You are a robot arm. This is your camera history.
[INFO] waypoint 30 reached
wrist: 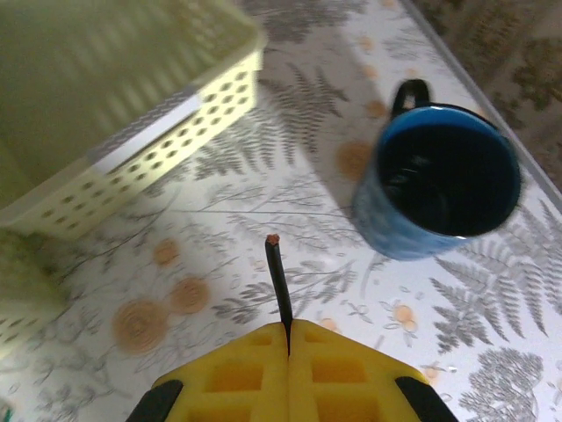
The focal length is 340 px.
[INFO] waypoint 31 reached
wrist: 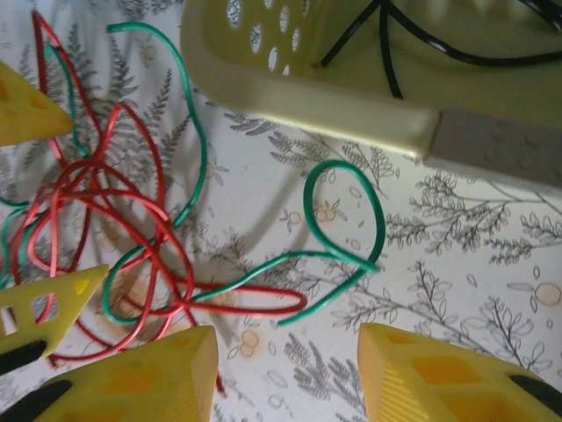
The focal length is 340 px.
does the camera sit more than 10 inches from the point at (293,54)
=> No
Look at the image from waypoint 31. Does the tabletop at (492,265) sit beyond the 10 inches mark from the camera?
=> No
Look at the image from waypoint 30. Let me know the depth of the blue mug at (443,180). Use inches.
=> 10 inches
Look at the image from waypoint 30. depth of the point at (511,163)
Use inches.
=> 8 inches
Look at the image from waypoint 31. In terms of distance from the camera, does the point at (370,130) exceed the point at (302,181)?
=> No
